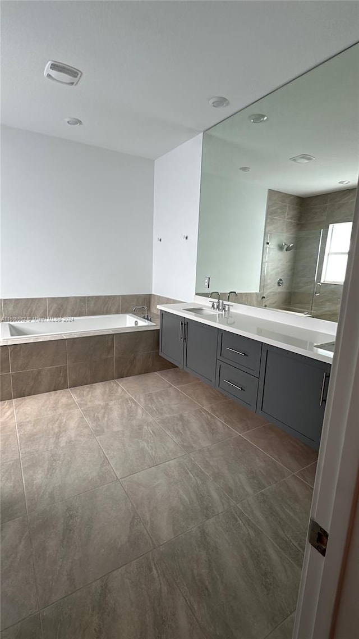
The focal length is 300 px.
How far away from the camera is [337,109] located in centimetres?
213

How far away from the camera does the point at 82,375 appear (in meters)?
3.24

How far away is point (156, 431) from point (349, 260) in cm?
229

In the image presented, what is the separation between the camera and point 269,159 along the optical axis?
2760mm

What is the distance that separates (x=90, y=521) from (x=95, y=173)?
3.78m

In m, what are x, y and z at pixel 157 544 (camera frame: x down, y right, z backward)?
(1.11, -0.11, -1.49)

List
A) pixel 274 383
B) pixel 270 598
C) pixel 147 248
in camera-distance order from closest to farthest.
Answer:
1. pixel 270 598
2. pixel 274 383
3. pixel 147 248

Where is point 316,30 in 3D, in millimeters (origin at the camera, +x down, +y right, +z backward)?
(-1692, 804, -1774)

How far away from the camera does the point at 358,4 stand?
158 cm

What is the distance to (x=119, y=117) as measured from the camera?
2.98 meters

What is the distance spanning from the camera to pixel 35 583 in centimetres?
130

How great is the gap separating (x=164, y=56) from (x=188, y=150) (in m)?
1.54

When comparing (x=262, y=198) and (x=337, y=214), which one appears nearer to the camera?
(x=337, y=214)

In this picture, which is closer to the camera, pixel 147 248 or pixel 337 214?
pixel 337 214

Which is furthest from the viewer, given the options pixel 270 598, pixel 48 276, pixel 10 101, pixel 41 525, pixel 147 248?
pixel 147 248

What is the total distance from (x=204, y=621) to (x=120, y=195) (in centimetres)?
421

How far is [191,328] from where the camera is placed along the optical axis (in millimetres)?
2949

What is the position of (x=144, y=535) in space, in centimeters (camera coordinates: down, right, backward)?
(110, -18, -154)

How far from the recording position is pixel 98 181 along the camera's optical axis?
394 cm

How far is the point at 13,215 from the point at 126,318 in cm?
186

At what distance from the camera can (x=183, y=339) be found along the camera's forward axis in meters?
3.07

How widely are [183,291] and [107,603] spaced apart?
308 centimetres

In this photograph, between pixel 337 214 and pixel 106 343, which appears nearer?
pixel 337 214
